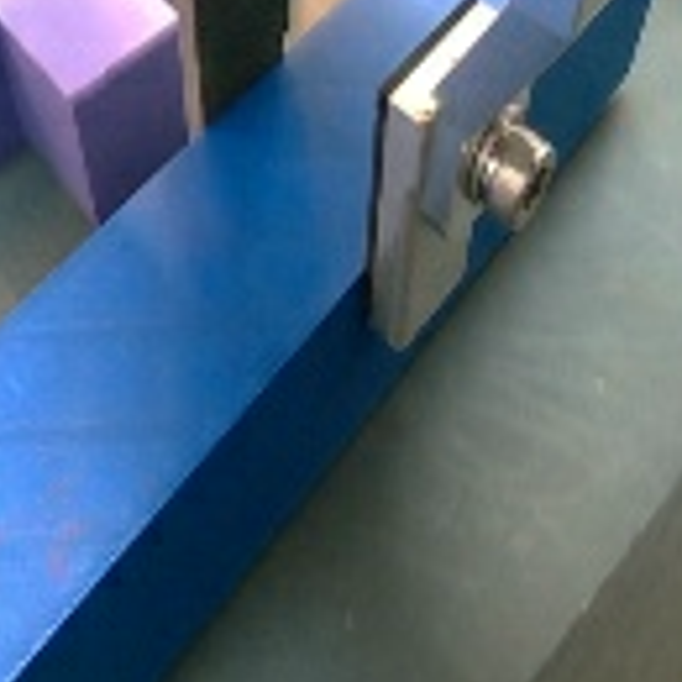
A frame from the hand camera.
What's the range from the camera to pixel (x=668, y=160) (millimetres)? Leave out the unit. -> 205
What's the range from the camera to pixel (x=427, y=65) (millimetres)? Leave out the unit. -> 120
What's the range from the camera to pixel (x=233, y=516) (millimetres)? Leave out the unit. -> 138
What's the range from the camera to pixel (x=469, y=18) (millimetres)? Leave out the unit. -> 122
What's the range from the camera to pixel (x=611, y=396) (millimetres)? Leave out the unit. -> 172
